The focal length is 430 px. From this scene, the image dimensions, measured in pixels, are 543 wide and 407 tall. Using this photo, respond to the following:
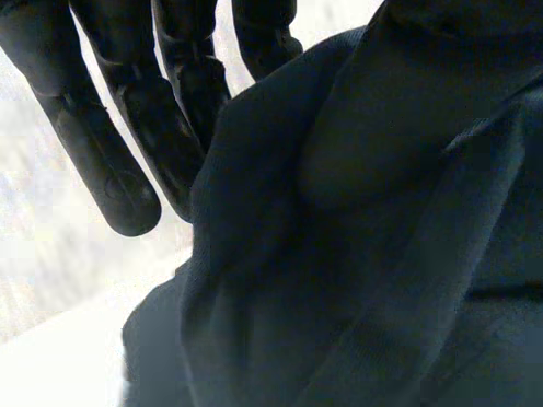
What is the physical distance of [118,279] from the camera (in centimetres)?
60.5

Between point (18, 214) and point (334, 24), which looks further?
point (334, 24)

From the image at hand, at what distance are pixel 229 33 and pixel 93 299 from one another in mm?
435

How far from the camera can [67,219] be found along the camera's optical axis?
56.5 cm

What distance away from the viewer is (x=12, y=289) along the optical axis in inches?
21.28

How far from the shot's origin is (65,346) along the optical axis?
0.49 m

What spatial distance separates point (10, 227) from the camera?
0.53 meters

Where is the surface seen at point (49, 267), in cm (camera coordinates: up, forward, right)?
(-8.7, 56.0, -30.1)

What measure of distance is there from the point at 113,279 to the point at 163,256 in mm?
79

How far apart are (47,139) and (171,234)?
21.2 cm

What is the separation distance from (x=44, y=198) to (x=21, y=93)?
0.13m

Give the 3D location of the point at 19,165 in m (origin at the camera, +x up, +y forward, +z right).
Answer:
(0.048, 0.530, -0.322)

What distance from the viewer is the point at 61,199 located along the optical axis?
0.56m

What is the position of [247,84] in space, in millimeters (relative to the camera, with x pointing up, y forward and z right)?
(181, 667, -37)

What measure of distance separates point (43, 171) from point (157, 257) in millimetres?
196

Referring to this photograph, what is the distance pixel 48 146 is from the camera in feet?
1.79

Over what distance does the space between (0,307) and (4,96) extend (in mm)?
272

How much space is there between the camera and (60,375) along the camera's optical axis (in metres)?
0.44

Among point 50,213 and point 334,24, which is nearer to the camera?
point 50,213

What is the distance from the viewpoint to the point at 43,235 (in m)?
0.55
